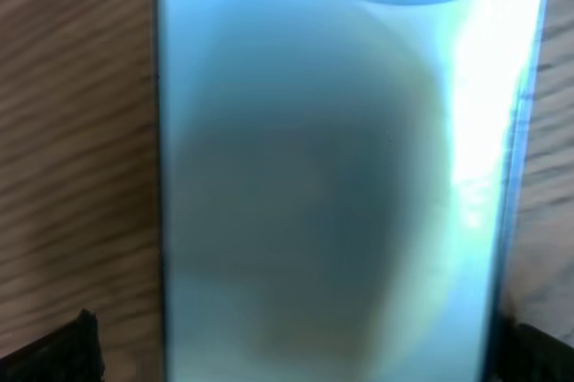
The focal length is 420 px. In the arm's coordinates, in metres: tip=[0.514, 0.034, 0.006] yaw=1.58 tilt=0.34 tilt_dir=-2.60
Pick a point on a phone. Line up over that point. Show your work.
Phone: at (346, 66)
Where the gripper would land: (298, 341)
Error right in the image ≈ 0.010 m
Error up in the image ≈ 0.060 m
Image right, in the arm's axes = (cos(yaw), sin(yaw)) = (cos(1.58), sin(1.58)) = (-0.009, 1.000)
Image up, in the arm's axes = (-sin(yaw), cos(yaw)) = (-1.000, -0.009)
Move = error right × image right + error up × image up = 0.010 × (-0.009, 1.000) + 0.060 × (-1.000, -0.009) = (-0.060, 0.009) m
Goal = tip + move = (0.514, 0.034) + (-0.060, 0.009) = (0.454, 0.043) m
Length of the move = √((-0.060)² + 0.009²) = 0.061 m
Lined up before moving (within 0.02 m)? 0.061 ≥ 0.02, so no
